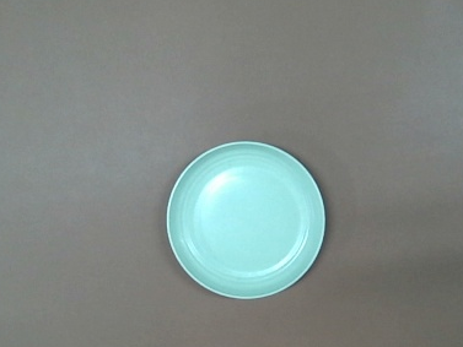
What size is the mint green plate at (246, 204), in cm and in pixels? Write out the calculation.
Actual span ≈ 19.9 cm
Opposite edges: (246, 141), (246, 298)
Span in pixels = 298 - 141 = 157 px
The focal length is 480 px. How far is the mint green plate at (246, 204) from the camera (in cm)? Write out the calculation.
Distance from the camera = focal length * actual span / span in pixels = 480 * 19.9 / 157 = 60.8 cm
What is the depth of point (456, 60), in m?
0.592
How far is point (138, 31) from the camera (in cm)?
60.0
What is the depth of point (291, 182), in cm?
60.9
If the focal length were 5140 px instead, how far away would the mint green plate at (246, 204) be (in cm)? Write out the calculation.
Distance from the camera = focal length * actual span / span in pixels = 5140 * 19.9 / 157 = 651.5 cm
